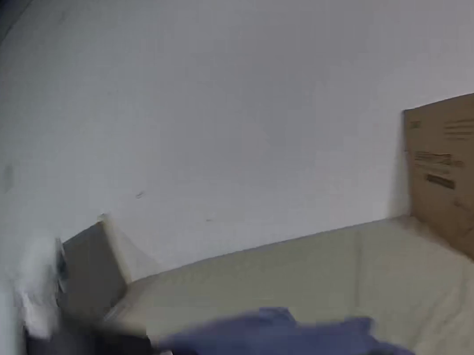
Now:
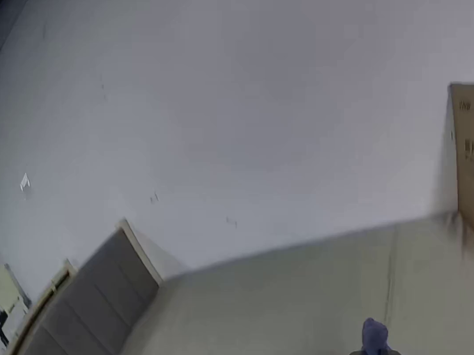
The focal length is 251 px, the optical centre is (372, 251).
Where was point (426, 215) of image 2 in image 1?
[385, 218]
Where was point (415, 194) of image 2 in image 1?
[374, 200]
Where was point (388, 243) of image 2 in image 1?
[352, 237]
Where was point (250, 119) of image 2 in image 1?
[240, 127]
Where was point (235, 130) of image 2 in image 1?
[226, 136]
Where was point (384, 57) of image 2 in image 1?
[353, 87]
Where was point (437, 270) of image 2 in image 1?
[396, 250]
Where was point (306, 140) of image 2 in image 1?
[285, 149]
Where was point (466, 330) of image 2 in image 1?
[426, 281]
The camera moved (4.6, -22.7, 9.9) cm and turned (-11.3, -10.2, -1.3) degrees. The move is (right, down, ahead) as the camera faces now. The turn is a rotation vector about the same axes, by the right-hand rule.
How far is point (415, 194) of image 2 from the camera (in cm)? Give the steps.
Match in image 1: (374, 200)
Lens distortion: small
Corrected for the turn = (374, 200) rotated by (11.3, 10.2, 1.3) degrees = (423, 145)
Shift in y = 145 - 194 = -49 px
Pixels from centre = 145 - 251 = -106 px
Depth = (focal length * move down - pixels from centre * move ahead) / shift = (251 * (-22.7) - (-106) * 9.9) / (-49) = (-5697.7 - (-1049.4)) / (-49) = -4648.3 / (-49) = 94.9 cm
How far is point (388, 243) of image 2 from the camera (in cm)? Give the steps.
Match in image 1: (352, 237)
Lens distortion: small
Corrected for the turn = (352, 237) rotated by (11.3, 10.2, 1.3) degrees = (398, 186)
Shift in y = 186 - 243 = -57 px
Pixels from centre = 186 - 251 = -65 px
Depth = (focal length * move down - pixels from centre * move ahead) / shift = (251 * (-22.7) - (-65) * 9.9) / (-57) = (-5697.7 - (-643.5)) / (-57) = -5054.2 / (-57) = 88.7 cm
